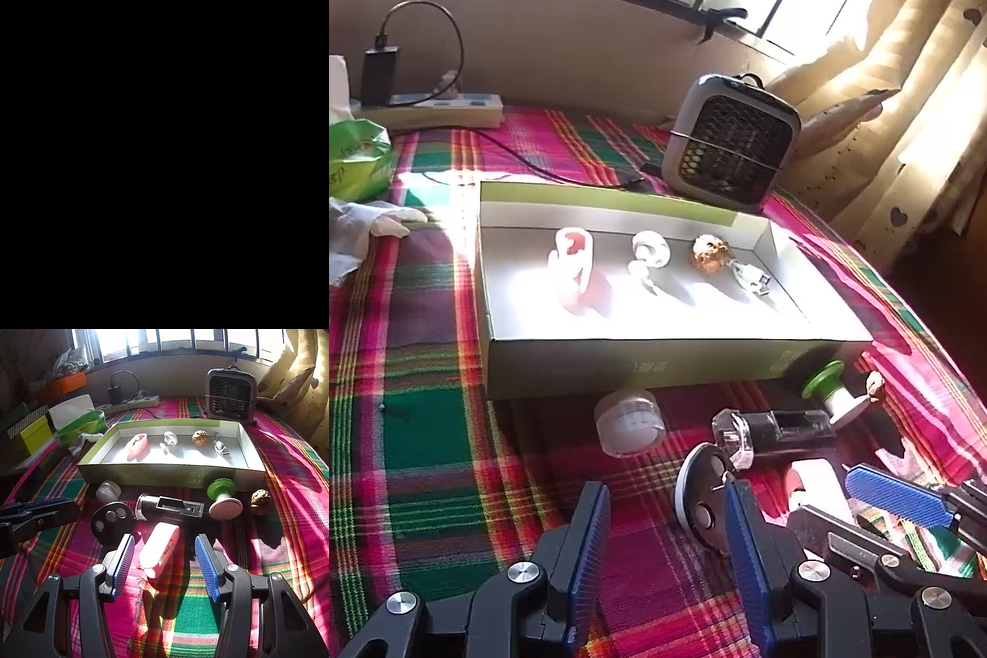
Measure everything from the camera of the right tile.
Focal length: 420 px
Is the small fan at column 734, row 137 more distant from the camera than 0.19 m?

yes

Tell me how far into the scene the point at column 453, row 607 sits, measured from the camera. Measure in m. Roughly is fine.

0.06

Tell me the distance from the viewpoint to the power strip at column 445, row 110. Measure in m. Roughly is fine.

0.37

ok so the crumpled tissue at column 337, row 239 and the dark round disc at column 701, row 492, which one is further away from the camera in this shot

crumpled tissue

Tell me how far it is between the dark round disc at column 701, row 492 and the point at column 777, row 612. Measure in m. Roughly is fine.

0.08

What's the camera's distance to the point at column 595, row 192? Measure in m. Roughly is fine.

0.27

